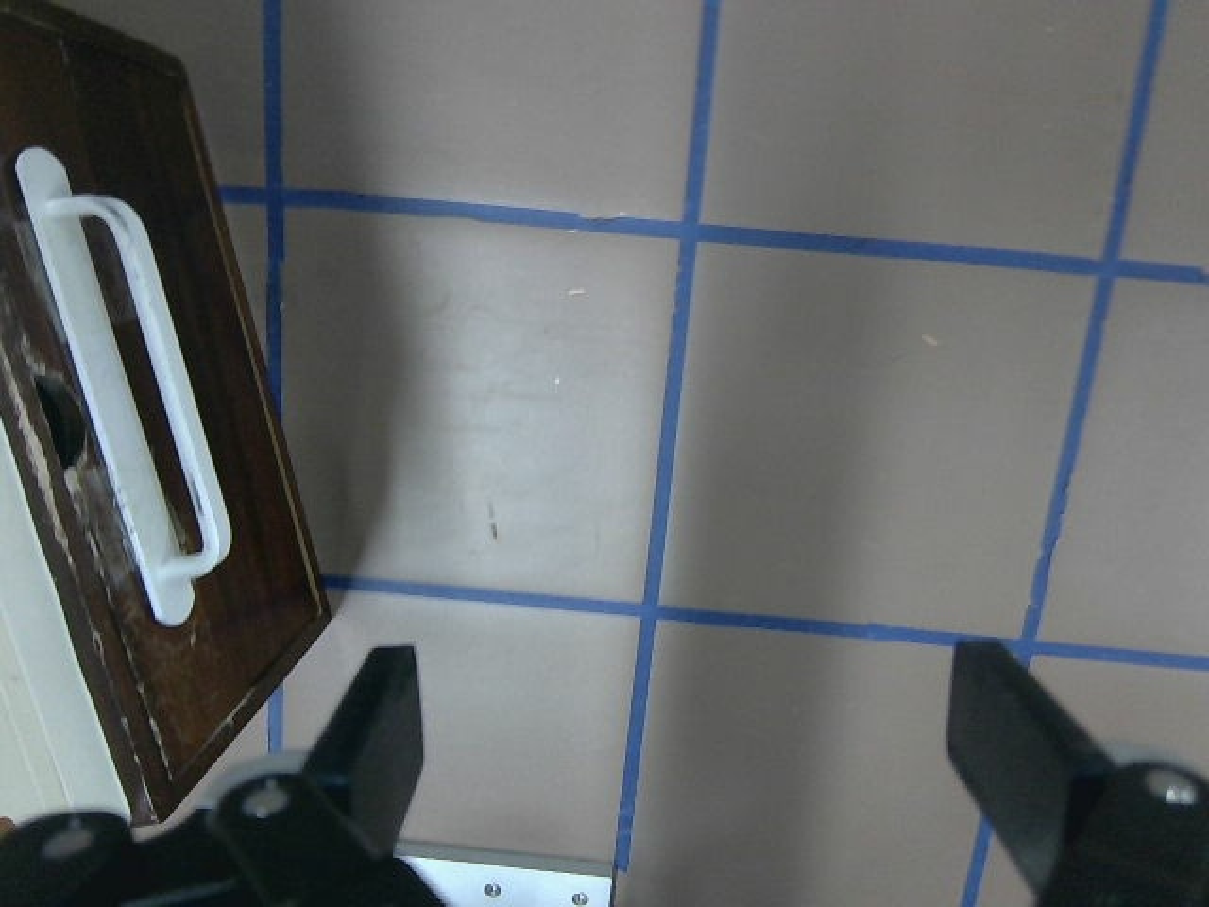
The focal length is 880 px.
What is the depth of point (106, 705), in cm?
33.9
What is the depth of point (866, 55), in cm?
47.2
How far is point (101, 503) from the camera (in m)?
0.35
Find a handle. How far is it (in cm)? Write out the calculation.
Pixel: (170, 571)
Edge pixels: (79, 194), (195, 578)
Size in the image = √((195 - 79)² + (578 - 194)²) = 401 px
Physical size ≈ 16.1 cm
Depth = focal length × physical size / size in the image = 880 × 16.1 / 401 = 35.3 cm
